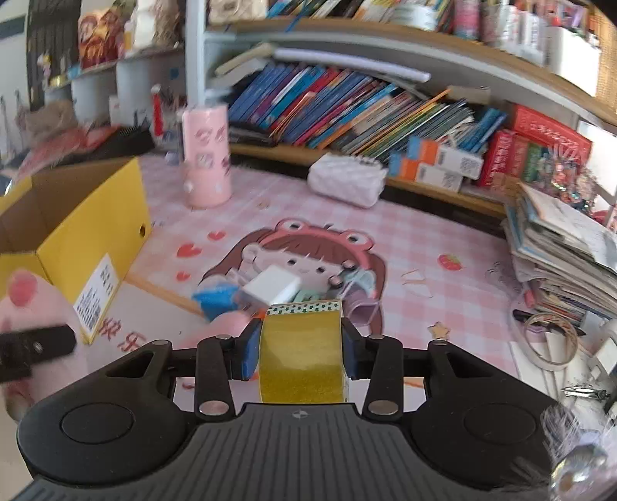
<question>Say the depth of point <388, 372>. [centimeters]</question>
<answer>7.1</answer>
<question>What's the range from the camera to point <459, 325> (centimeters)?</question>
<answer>28.0</answer>
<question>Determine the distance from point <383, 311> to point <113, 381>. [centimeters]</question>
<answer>27.7</answer>
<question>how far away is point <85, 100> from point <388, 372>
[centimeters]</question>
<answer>139.9</answer>
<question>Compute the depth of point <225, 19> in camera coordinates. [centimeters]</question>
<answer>42.4</answer>
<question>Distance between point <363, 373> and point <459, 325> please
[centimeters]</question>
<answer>24.7</answer>
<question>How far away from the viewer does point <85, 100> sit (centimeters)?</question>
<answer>83.9</answer>
